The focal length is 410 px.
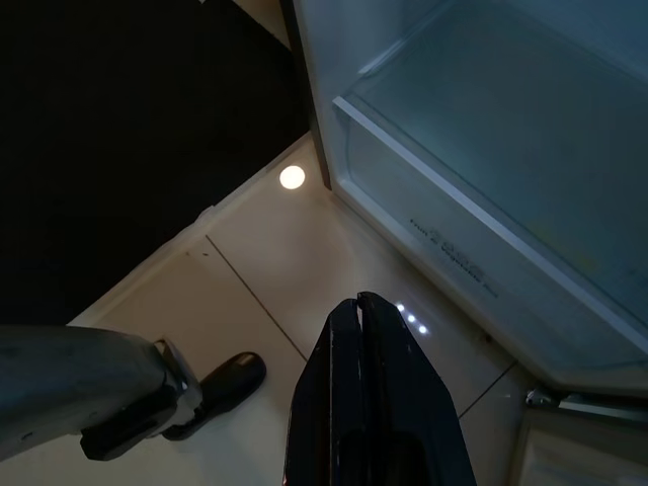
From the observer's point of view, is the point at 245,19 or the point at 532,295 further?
the point at 245,19

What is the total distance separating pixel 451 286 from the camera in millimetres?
635

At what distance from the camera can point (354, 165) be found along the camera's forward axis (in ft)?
2.118

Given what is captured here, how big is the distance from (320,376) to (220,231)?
2.464 feet

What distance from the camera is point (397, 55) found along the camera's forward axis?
1.732ft

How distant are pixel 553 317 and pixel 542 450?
0.191 meters

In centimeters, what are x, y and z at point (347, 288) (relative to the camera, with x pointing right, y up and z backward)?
(4.3, -9.2, -72.7)

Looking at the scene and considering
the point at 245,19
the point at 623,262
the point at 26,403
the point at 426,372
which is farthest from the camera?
the point at 245,19

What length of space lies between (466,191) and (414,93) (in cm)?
15.2

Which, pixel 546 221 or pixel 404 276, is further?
pixel 404 276

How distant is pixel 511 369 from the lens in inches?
25.37

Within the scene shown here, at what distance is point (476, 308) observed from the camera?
2.032 ft

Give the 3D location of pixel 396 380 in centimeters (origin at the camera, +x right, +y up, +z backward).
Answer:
(1.3, -2.6, -7.3)

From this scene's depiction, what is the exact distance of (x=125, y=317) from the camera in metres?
0.761

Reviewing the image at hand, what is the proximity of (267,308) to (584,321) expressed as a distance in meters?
0.493

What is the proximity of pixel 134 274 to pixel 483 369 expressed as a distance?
0.661 meters

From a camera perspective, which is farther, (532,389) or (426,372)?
(532,389)

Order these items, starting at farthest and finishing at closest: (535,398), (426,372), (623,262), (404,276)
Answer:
(404,276), (535,398), (623,262), (426,372)

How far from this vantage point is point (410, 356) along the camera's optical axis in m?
0.080

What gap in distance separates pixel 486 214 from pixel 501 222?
18 millimetres

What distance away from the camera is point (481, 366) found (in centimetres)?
65.4

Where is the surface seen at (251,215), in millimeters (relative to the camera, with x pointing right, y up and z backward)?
(-143, 43, -801)

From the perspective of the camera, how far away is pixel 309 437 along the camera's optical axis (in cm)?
6.6
